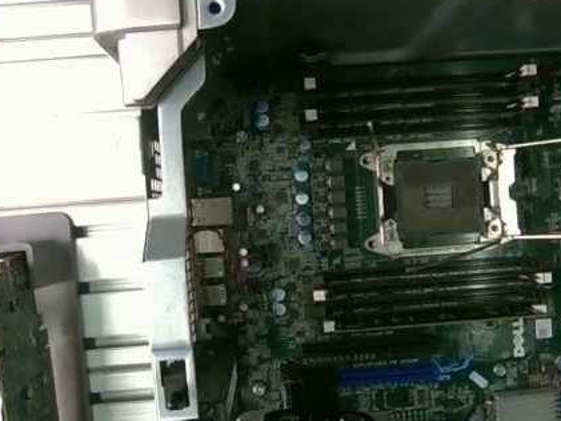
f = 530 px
Given point (8, 349) and point (295, 205), the farther one from the lens is point (295, 205).
The depth of point (35, 211) is 368 millimeters.
Comparing how far point (529, 285) and point (480, 5) are from the camera, the farther is point (529, 285).
From the viewpoint of this photo, point (475, 16) is 278 millimeters away.
Point (539, 21) has a depth from the camera of 297 millimeters.
